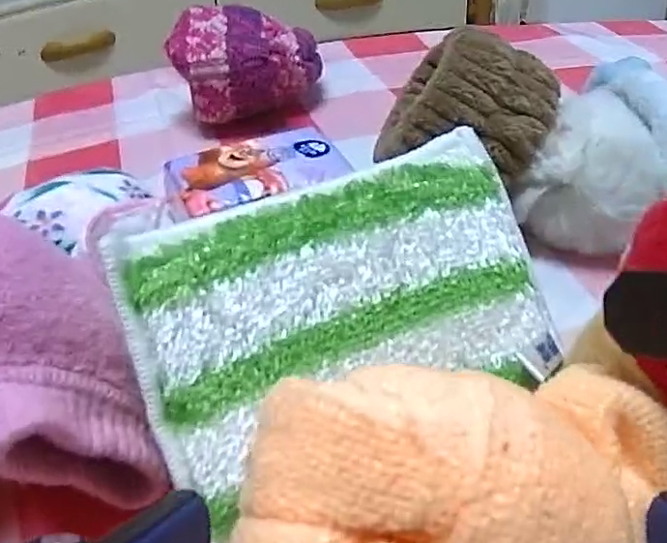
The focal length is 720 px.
Where in the image can you see the green-striped cloth? 330,272
Can the camera see the purple hat right now? (yes/no) Yes.
Give a pixel on a rolled orange knit, and its distance along the optical axis in cm. 436,524, 11.3 centimetres
